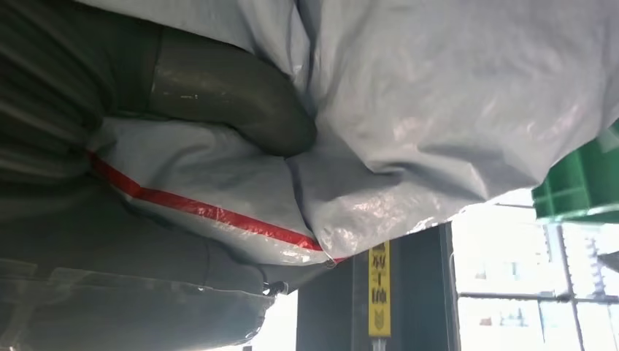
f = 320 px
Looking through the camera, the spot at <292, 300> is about 29 cm away.
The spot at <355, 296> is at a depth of 29 cm.
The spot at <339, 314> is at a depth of 28 cm.
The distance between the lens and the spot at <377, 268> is 30 cm.
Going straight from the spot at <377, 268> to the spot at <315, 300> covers 7 cm.
